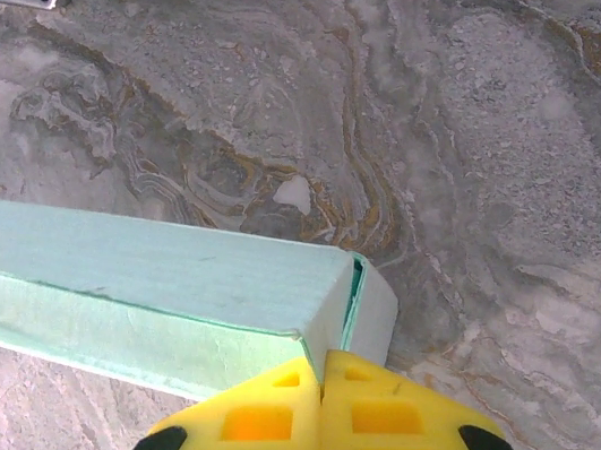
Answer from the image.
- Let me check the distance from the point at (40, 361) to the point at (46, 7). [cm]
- Roughly 23.7 centimetres in a straight line.
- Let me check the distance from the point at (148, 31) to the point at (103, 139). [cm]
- Roughly 7.6 centimetres in a straight line.
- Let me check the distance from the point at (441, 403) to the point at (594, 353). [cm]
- Roughly 13.8 centimetres in a straight line.
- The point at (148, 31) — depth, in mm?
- The camera is 282 millimetres from the point at (148, 31).
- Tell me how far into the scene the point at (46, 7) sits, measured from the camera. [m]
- I'd say 0.307 metres.
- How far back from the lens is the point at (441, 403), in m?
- 0.070 metres.
